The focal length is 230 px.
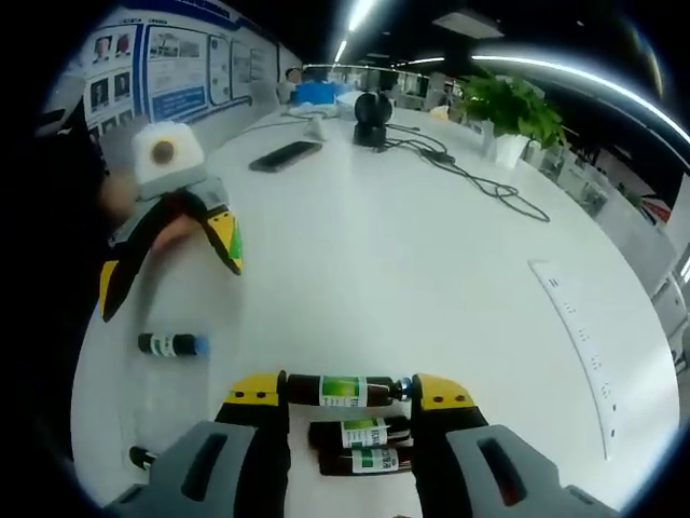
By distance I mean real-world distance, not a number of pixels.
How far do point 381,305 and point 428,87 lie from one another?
6339 millimetres

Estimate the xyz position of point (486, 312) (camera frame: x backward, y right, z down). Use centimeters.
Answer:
(-18.7, 12.1, 4.4)

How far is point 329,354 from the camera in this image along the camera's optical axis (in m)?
0.15

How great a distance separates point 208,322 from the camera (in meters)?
0.16

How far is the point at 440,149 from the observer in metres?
0.57

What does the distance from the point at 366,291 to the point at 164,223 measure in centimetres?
22.7

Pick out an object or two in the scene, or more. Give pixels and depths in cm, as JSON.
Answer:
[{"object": "table", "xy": [410, 259], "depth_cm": 22.9}, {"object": "brown bottle", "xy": [343, 389], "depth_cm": 10.3}]

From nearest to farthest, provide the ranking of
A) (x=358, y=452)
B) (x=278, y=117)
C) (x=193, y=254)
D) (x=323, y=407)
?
(x=358, y=452) < (x=323, y=407) < (x=193, y=254) < (x=278, y=117)

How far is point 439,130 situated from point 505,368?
1.01m

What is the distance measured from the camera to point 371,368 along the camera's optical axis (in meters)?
0.15

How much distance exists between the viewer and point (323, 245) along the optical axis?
234mm

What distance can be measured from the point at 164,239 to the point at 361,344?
0.24 m

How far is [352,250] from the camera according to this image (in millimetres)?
232

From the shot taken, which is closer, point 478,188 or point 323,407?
point 323,407

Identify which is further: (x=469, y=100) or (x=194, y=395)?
(x=469, y=100)

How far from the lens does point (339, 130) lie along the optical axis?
2.053 ft

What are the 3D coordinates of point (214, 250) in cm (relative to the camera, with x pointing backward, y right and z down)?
(-21.5, -15.8, -1.6)

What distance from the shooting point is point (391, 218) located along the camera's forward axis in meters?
0.28
